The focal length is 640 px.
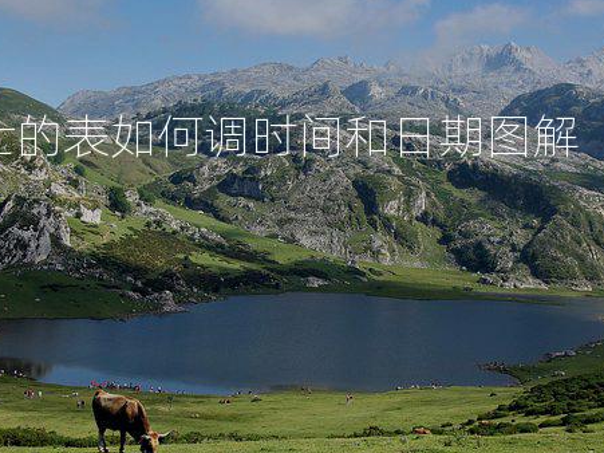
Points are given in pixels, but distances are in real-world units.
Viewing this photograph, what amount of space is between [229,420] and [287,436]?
52.7 ft

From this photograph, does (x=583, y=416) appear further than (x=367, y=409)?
No

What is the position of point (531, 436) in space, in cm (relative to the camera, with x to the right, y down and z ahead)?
(1446, 1333, 4102)

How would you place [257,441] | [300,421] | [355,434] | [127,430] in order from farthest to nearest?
[300,421]
[355,434]
[257,441]
[127,430]

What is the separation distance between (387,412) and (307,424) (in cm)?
1165

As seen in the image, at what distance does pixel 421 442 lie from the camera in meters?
39.9

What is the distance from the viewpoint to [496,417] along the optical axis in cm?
5970

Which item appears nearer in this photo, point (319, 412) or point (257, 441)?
point (257, 441)

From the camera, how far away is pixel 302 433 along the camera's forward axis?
59.5 metres

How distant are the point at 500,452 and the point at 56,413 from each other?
57065mm

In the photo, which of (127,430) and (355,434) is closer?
(127,430)

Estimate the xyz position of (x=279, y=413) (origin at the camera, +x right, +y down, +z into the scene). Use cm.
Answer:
(-285, 2298, 7775)

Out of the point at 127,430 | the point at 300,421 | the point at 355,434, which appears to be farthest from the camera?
the point at 300,421

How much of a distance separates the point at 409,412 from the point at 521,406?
1274 cm

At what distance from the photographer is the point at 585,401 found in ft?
194

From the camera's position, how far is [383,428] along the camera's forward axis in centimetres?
5946

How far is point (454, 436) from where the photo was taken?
4349 centimetres

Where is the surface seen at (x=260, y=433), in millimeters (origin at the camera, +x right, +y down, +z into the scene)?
(-3907, 19324, 58971)

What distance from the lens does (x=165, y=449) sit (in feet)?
126

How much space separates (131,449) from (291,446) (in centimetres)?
984

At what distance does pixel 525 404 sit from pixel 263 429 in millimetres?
26818

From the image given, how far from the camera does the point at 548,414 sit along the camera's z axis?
187 ft

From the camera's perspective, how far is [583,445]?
3492 centimetres
